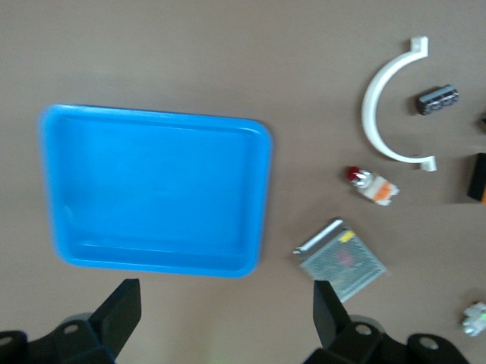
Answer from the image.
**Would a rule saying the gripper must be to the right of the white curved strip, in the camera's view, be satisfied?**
No.

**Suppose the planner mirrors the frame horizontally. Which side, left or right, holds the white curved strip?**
Left.

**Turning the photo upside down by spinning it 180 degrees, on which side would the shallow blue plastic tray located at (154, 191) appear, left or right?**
Right.

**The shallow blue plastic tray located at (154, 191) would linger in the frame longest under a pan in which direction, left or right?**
Left.

